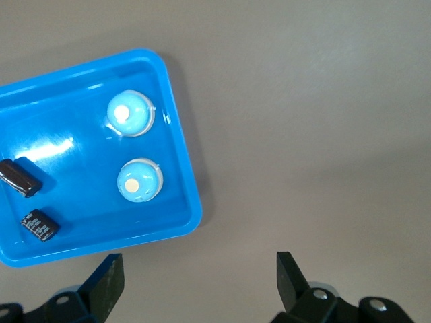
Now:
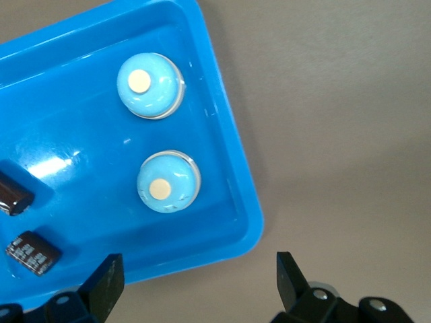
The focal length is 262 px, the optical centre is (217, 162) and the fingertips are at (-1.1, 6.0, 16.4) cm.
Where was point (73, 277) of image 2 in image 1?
[68, 244]
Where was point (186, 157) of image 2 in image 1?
[153, 163]
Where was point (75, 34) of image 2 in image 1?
[78, 76]
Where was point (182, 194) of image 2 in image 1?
[148, 189]
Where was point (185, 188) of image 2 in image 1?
[150, 186]
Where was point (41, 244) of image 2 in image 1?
[45, 219]
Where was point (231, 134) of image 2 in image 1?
[182, 151]
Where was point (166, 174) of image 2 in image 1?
[137, 176]
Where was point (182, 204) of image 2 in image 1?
[147, 197]
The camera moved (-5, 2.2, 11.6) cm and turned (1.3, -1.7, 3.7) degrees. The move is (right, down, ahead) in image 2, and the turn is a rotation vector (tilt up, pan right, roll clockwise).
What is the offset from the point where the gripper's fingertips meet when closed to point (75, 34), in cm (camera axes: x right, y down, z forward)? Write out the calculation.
In image 1: (78, 76)
Lens distortion: small
Without the rotation = (78, 76) rotated by (-1.3, 1.7, -3.7) degrees = (84, 92)
Shift in y = 92 - 34 = 58 px
Pixels from centre = 92 - 162 = -70 px
Depth = (focal length * move down - pixels from centre * move ahead) / shift = (262 * 2.2 - (-70) * 11.6) / 58 = (576.4 - (-812)) / 58 = 1388.4 / 58 = 23.9 cm
Right of the camera: about -13.1 cm
Down from the camera: about -11.9 cm
From the fingertips = (right, down, depth) - fingertips = (-13.1, -11.9, 23.9) - (-1.1, 6.0, 16.4) = (-12.0, -17.9, 7.5) cm
Between the fingers? no
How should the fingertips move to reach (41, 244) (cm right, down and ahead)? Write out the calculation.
In image 1: (45, 219)
Lens distortion: small
Without the rotation = (45, 219) rotated by (-1.3, 1.7, -3.7) degrees = (59, 235)
Shift in x = 59 - 41 = 18 px
Pixels from centre = 59 - 217 = -158 px
Depth = (focal length * move right - pixels from centre * move ahead) / shift = (262 * (-5) - (-158) * 11.6) / 18 = (-1310 - (-1832.8)) / 18 = 522.8 / 18 = 29.0 cm
Right of the camera: about -19.8 cm
Down from the camera: about 9.2 cm
From the fingertips = (right, down, depth) - fingertips = (-19.8, 9.2, 29.0) - (-1.1, 6.0, 16.4) = (-18.7, 3.2, 12.6) cm
Between the fingers? no
